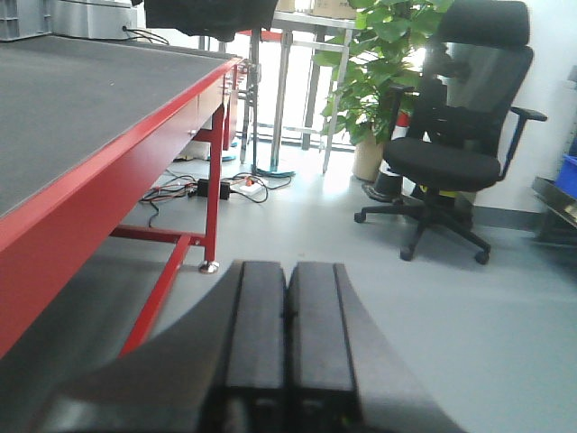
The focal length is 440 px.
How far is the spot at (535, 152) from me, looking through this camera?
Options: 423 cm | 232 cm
232 cm
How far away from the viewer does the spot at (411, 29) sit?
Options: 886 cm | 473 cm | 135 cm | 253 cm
253 cm
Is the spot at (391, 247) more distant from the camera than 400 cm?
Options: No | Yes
No
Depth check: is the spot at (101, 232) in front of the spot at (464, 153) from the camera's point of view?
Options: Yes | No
Yes
